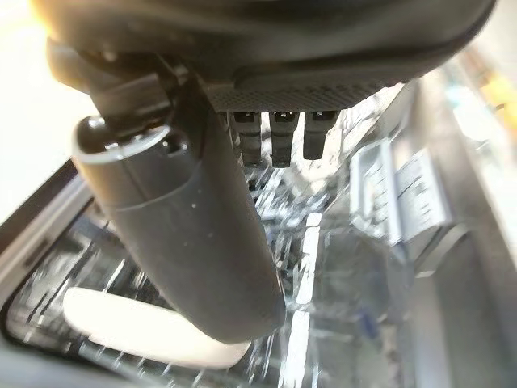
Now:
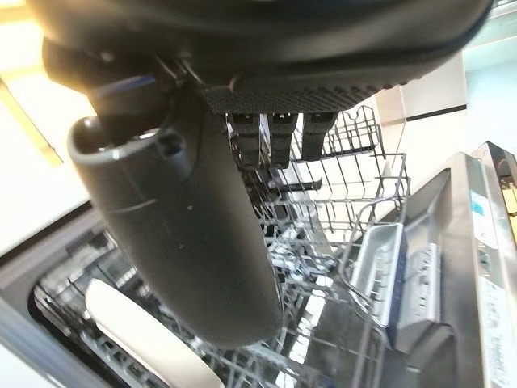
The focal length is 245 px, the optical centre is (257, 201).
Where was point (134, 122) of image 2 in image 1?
on the gripper
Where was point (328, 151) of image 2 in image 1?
hidden
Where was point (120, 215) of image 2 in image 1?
on the gripper
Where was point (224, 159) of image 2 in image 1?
on the gripper
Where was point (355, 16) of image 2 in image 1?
on the gripper
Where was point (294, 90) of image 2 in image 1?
on the gripper
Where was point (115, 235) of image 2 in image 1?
on the gripper
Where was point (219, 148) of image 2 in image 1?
on the gripper
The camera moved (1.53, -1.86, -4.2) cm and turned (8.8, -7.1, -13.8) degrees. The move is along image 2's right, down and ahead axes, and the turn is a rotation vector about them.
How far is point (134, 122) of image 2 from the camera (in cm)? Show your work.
Same point in image 1: it moves with the camera, so can't triangulate
Depth ~ 5.0 cm
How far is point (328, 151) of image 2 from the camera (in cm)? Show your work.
Same point in image 1: hidden, so can't triangulate
Depth ~ 52.7 cm
